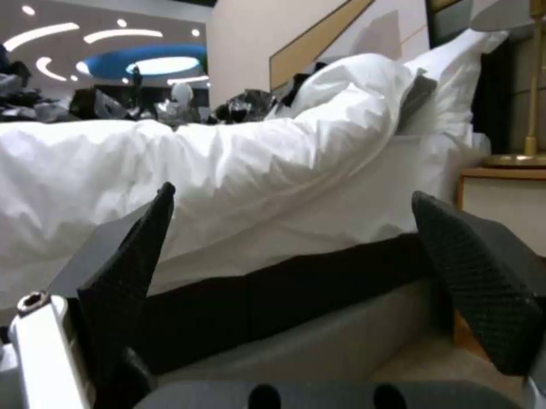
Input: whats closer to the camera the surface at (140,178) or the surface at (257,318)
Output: the surface at (140,178)
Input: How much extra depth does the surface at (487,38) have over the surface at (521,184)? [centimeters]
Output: 21.3 cm
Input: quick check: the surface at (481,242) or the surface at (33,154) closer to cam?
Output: the surface at (481,242)
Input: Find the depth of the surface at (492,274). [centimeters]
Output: 7.9 cm
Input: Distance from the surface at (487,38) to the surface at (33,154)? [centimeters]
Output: 122.6 cm
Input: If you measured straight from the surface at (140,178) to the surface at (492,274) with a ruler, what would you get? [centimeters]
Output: 44.5 cm
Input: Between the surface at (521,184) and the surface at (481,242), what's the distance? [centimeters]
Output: 84.0 cm
